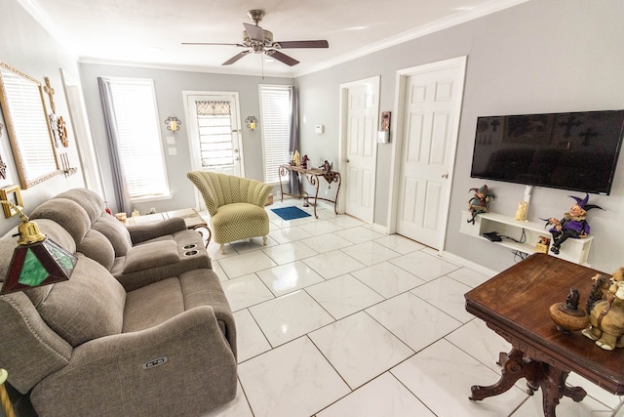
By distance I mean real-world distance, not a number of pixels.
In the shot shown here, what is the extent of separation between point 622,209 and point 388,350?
1.95m

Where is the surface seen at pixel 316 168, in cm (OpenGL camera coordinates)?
(9, 77, -548)

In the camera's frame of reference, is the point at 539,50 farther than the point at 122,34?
No

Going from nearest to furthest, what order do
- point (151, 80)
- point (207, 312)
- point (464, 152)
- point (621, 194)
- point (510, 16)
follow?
1. point (207, 312)
2. point (621, 194)
3. point (510, 16)
4. point (464, 152)
5. point (151, 80)

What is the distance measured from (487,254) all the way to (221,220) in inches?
119

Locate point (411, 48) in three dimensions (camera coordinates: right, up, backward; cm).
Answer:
(119, 190, -337)

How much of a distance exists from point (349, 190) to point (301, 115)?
6.59 feet

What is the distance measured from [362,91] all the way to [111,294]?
4.05 meters

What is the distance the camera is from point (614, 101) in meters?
2.00

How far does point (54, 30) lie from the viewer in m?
2.93

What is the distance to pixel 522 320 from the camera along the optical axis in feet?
3.99

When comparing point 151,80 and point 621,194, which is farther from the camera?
point 151,80

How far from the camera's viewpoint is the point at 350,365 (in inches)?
74.0

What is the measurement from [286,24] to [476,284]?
131 inches

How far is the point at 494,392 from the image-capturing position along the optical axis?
155 centimetres

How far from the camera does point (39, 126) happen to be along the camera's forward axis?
2.15 metres

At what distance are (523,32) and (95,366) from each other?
12.1 feet

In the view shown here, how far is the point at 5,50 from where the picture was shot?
1749 mm

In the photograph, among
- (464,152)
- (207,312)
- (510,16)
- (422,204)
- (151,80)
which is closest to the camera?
(207,312)

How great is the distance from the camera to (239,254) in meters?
3.62

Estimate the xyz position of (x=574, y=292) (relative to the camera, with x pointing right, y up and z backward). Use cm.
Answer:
(103, -33, -111)

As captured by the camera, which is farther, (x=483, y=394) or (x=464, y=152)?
(x=464, y=152)

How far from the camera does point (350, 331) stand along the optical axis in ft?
7.22
